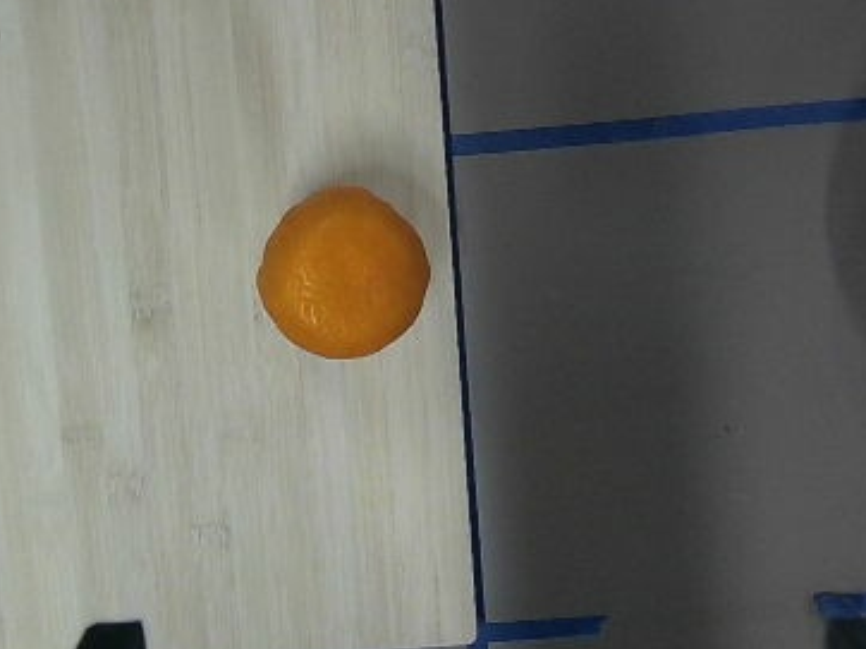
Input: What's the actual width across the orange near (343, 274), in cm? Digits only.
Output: 7.1
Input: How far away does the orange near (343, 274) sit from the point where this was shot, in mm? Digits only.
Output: 445
